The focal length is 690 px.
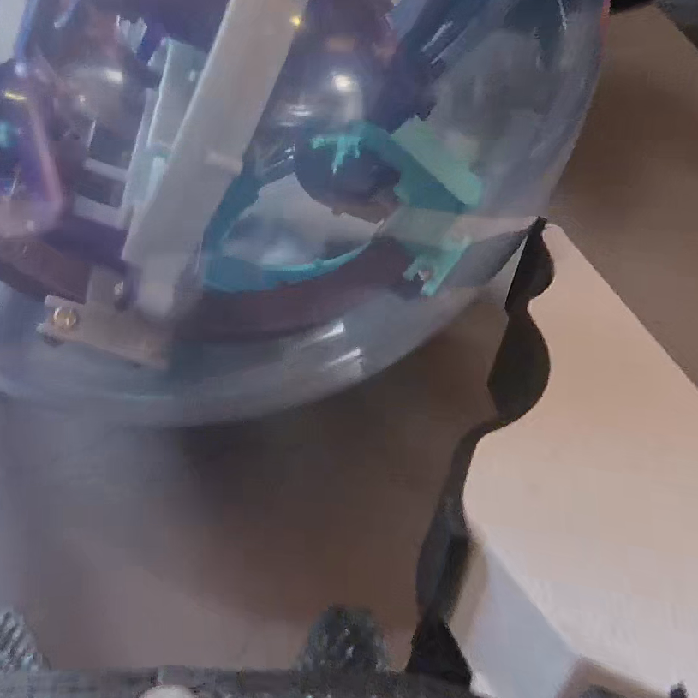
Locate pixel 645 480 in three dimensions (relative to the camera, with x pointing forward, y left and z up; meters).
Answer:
(0.087, -0.029, -0.013)

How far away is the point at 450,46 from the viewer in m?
0.091

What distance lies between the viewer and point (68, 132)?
7.8 cm

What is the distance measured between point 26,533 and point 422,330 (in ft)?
0.342

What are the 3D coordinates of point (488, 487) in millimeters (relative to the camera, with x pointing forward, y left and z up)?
(82, -13, -14)

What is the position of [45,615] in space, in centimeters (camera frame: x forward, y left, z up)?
(14.9, 6.8, -5.8)

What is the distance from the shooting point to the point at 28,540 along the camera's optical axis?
0.155 metres

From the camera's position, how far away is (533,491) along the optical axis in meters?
0.083

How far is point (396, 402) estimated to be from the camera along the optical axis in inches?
8.14

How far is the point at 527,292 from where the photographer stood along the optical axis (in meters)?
0.125

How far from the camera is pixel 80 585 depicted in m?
0.154

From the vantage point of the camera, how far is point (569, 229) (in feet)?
0.880

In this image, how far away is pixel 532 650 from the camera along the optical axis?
7.2 cm
